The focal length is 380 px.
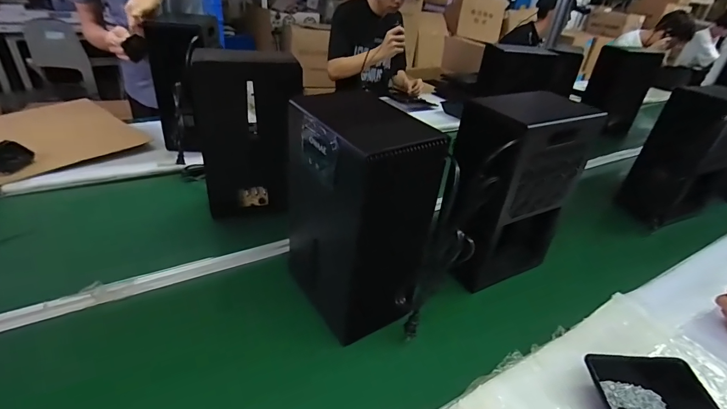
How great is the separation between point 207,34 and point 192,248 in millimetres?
569

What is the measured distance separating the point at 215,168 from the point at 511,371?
2.236 feet

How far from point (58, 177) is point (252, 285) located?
0.561 metres

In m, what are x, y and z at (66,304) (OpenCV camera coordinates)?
(-0.469, 0.158, 0.597)

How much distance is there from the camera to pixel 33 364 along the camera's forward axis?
0.575 meters

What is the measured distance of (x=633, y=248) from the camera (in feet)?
3.947

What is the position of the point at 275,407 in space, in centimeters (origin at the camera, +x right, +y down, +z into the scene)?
(-17.3, 39.7, 74.4)

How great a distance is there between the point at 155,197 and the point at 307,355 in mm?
545

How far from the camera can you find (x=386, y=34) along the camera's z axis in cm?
157.4

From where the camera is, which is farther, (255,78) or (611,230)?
(611,230)

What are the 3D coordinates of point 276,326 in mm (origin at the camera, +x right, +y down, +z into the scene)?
(-183, 256, 799)

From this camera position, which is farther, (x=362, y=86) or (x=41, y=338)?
(x=362, y=86)

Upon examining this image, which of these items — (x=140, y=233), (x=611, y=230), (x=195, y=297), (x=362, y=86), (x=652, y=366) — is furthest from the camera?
(x=362, y=86)

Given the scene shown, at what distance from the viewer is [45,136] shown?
1.018 meters

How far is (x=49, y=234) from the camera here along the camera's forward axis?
0.807 m

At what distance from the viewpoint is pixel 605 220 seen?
3.981 ft

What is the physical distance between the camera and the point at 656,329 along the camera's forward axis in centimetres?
66.6

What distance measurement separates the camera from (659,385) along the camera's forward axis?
54.9 cm

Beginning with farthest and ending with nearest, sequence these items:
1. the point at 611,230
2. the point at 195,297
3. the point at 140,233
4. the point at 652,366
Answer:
the point at 611,230 > the point at 140,233 > the point at 195,297 > the point at 652,366

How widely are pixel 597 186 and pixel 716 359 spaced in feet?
2.164

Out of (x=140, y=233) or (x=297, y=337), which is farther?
(x=140, y=233)

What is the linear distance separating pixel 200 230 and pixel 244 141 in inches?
13.17

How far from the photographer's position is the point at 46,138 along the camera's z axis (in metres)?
1.010
